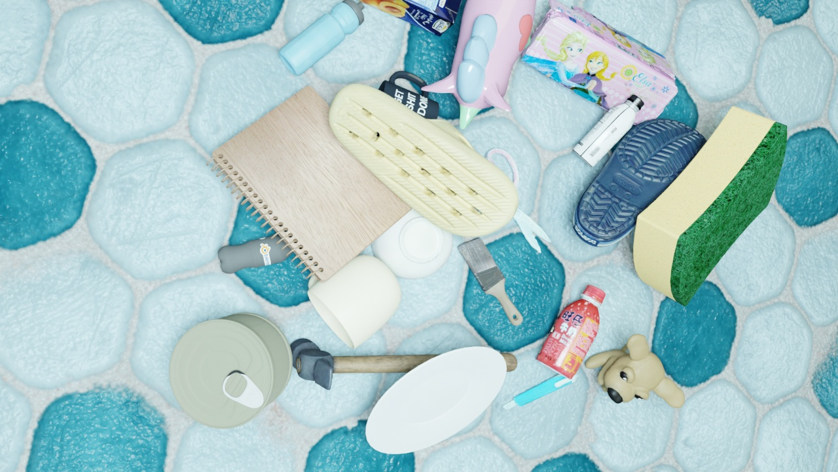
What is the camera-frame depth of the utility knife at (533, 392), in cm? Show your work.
Opposite edges: (503, 408), (566, 377)
True size across the view ≈ 10.5 cm
Apparent size = √((566 − 503)² + (408 − 377)²) = 70 px
Focal length ≈ 600 px
Depth = focal length × true size ÷ apparent size = 600 × 10.5 ÷ 70 = 90.0 cm
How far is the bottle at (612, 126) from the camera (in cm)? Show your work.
Opposite edges: (639, 98), (582, 159)
True size across the view ≈ 12.3 cm
Apparent size = √((639 − 582)² + (159 − 98)²) = 83 px
Depth = focal length × true size ÷ apparent size = 600 × 12.3 ÷ 83 = 88.9 cm
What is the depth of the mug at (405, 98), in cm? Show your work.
Opposite edges: (382, 81), (438, 117)
True size across the view ≈ 8.8 cm
Apparent size = √((438 − 382)² + (117 − 81)²) = 67 px
Depth = focal length × true size ÷ apparent size = 600 × 8.8 ÷ 67 = 78.8 cm
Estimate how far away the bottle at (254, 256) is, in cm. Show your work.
Opposite edges: (220, 264), (290, 249)
True size across the view ≈ 9.2 cm
Apparent size = √((290 − 220)² + (264 − 249)²) = 72 px
Depth = focal length × true size ÷ apparent size = 600 × 9.2 ÷ 72 = 76.7 cm
